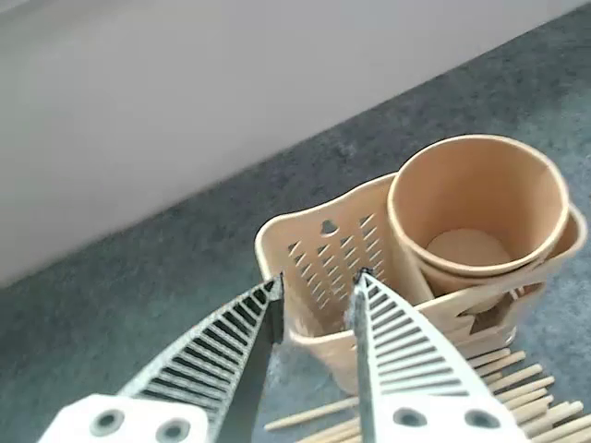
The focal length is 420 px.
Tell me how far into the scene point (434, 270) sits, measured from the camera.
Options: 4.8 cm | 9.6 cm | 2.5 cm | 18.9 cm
18.9 cm
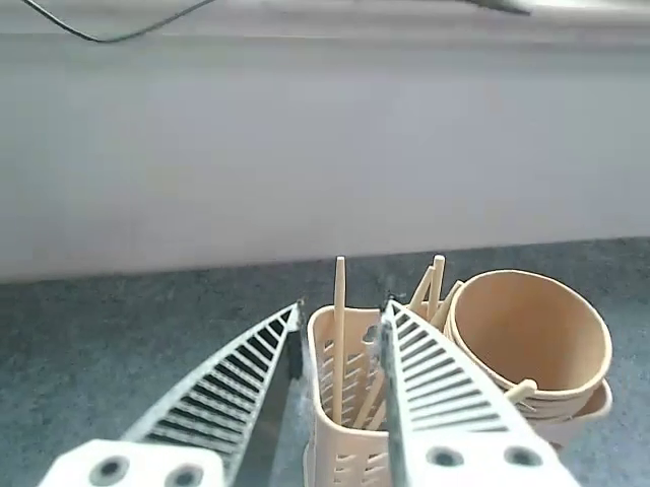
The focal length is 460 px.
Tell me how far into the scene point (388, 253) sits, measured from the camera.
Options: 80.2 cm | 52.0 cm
52.0 cm
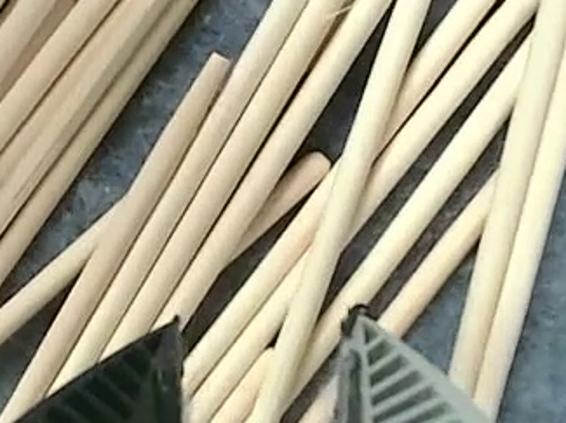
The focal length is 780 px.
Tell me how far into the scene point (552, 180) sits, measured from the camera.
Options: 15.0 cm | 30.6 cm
15.0 cm
